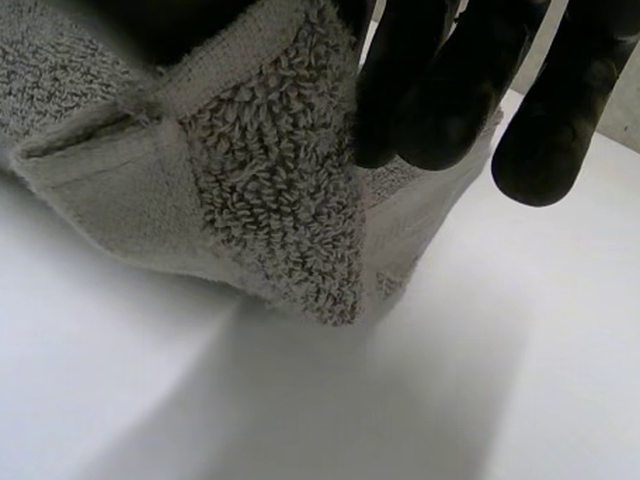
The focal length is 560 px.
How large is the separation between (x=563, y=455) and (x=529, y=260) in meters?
0.156

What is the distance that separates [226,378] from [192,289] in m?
0.055

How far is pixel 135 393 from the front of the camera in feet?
0.859

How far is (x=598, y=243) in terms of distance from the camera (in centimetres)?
45.4

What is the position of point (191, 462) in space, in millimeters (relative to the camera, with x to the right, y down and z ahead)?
(-55, 96, 249)

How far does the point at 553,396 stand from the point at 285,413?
0.169 metres

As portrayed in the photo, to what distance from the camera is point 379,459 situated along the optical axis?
0.891ft

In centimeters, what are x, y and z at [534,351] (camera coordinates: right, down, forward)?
(13.8, 7.2, 35.2)

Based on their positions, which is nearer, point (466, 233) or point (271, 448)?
point (271, 448)

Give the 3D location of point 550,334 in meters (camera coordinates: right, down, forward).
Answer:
(0.156, 0.064, 0.367)

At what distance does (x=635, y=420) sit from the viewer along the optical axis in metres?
0.333

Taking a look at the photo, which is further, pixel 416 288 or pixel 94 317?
pixel 416 288

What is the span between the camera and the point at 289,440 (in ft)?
0.873

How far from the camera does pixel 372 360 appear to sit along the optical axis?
308mm

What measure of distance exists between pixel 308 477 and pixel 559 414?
0.161 metres

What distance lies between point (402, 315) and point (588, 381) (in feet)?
0.432

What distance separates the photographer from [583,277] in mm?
418

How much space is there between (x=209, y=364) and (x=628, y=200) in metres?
0.439

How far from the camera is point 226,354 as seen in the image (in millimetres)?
286

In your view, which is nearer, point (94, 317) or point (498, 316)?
point (94, 317)

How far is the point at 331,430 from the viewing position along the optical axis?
0.903 ft
